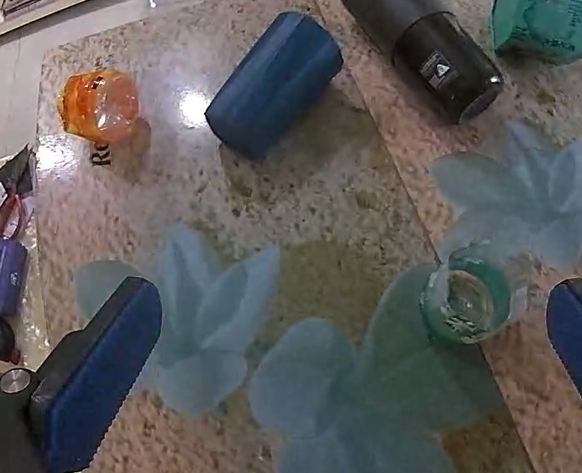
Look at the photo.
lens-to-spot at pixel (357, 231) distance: 14.4 inches
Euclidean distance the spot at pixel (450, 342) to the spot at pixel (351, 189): 5.8 inches
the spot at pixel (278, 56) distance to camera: 13.9 inches
